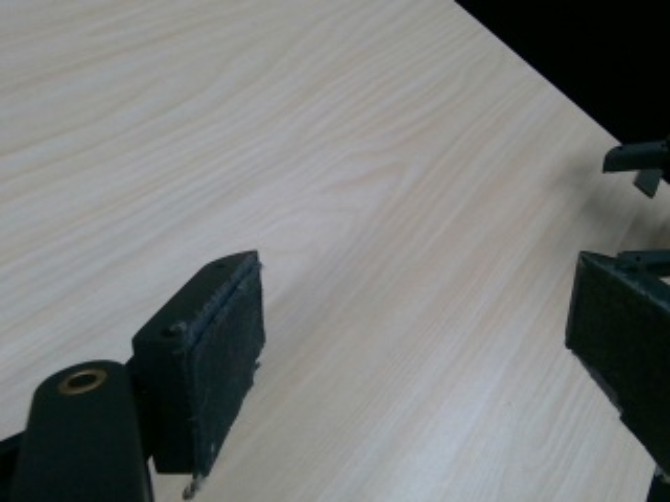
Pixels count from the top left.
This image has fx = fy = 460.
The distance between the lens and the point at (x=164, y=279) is 22.9 cm.
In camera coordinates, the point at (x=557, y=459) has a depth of 23.7 cm.
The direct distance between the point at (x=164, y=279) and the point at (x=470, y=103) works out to 27.8 cm.
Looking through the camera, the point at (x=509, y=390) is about 24.9 cm away.
